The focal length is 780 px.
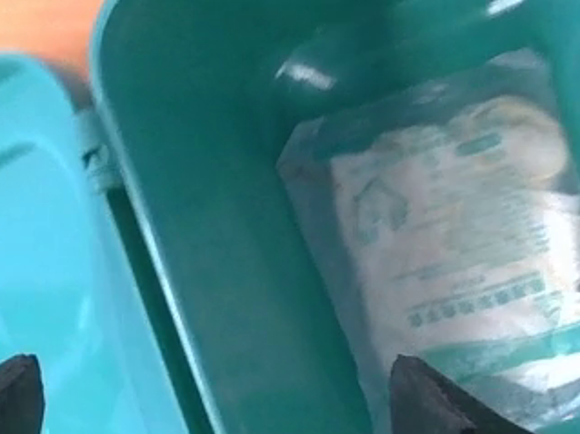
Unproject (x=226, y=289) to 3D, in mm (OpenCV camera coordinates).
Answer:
(-17, 20, 209)

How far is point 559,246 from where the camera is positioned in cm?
26.0

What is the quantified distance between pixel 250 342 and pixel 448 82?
0.119 meters

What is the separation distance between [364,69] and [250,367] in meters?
0.123

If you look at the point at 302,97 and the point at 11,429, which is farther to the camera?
the point at 302,97

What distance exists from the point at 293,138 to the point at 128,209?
0.104 metres

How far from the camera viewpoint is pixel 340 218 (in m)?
0.277

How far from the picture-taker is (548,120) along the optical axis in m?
0.262

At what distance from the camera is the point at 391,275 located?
27.5 cm

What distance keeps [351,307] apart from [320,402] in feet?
0.146

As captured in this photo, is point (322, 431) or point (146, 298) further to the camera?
point (322, 431)

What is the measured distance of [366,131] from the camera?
0.904 feet

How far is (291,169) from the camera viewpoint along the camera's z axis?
0.919ft

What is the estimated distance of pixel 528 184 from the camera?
26.1cm

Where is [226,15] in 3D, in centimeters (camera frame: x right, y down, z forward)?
(-1.8, -5.7, 22.5)

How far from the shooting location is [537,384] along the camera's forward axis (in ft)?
0.873

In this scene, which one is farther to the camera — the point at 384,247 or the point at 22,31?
the point at 22,31

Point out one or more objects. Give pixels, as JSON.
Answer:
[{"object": "clear packet", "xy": [464, 246]}]
